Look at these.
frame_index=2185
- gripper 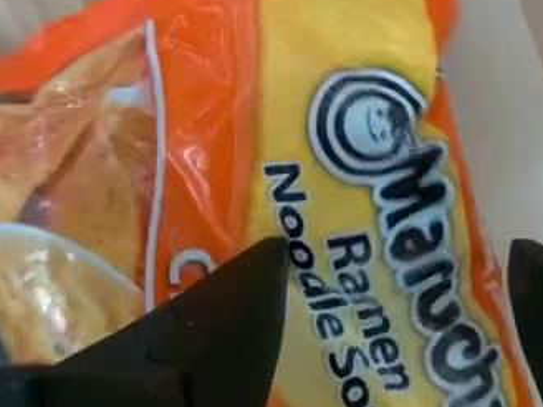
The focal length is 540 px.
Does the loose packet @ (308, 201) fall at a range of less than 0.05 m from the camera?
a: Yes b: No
b

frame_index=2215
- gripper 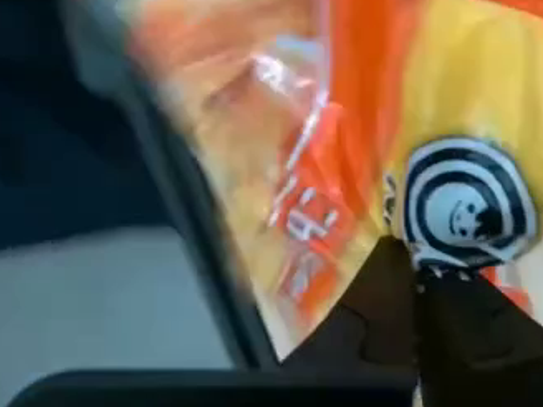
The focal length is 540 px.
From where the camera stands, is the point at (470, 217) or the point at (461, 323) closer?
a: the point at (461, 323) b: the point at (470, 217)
a

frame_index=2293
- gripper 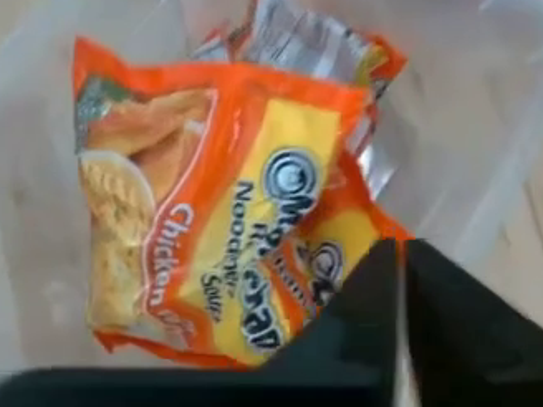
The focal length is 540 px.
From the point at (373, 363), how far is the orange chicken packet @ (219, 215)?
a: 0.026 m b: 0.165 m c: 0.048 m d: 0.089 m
b

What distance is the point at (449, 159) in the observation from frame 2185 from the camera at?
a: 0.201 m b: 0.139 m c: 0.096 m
c

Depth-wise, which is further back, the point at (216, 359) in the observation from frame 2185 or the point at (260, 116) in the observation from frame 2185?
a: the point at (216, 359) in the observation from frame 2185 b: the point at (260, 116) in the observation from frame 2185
b

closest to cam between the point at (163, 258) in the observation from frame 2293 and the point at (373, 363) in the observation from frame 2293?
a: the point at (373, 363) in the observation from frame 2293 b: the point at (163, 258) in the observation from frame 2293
a

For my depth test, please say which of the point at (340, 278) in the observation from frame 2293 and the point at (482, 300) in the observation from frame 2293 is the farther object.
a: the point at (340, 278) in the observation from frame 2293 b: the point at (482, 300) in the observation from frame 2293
a

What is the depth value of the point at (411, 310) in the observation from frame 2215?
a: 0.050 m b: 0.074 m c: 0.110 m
b

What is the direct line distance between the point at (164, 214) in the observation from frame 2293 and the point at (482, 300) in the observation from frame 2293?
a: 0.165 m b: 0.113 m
a

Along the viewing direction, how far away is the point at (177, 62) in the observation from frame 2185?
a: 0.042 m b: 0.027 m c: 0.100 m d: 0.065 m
c

